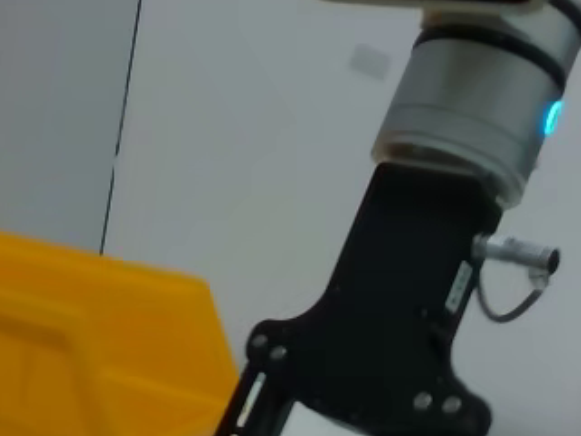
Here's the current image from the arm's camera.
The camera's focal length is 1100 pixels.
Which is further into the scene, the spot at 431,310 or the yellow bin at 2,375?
yellow bin at 2,375
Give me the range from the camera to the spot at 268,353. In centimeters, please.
40.8
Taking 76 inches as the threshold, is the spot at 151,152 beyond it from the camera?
Nope
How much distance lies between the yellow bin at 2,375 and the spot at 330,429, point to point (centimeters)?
35.7
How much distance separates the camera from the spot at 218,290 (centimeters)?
91.9
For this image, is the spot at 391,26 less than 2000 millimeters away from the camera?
Yep
